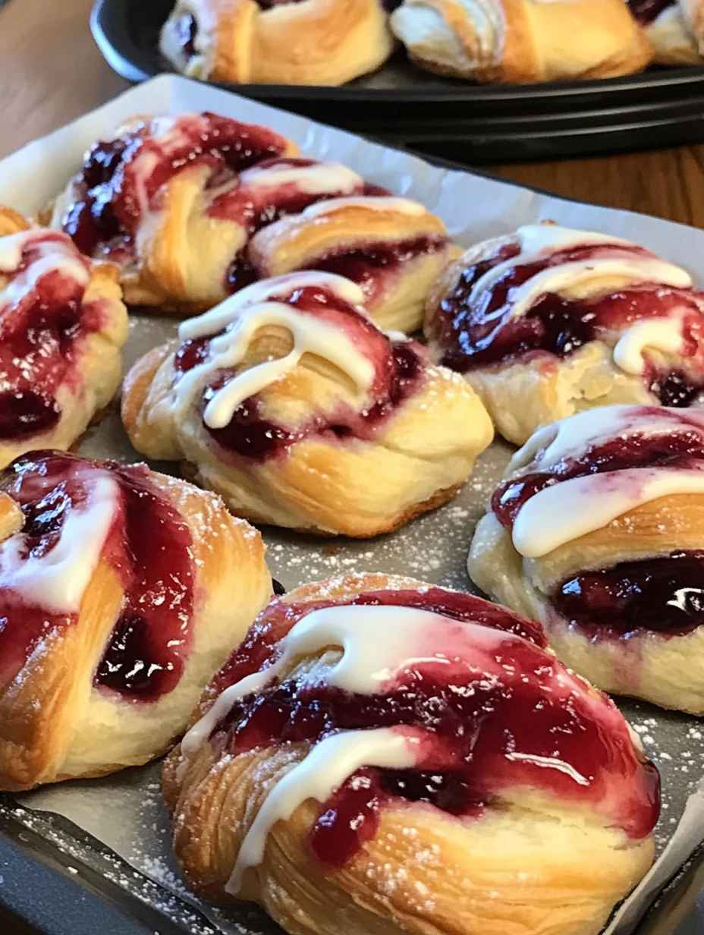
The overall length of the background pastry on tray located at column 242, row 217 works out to 11 centimeters.
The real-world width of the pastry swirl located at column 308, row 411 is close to 9 centimeters.
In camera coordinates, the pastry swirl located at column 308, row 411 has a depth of 42 centimeters.
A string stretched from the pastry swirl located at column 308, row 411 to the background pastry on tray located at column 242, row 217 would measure 10 centimeters.
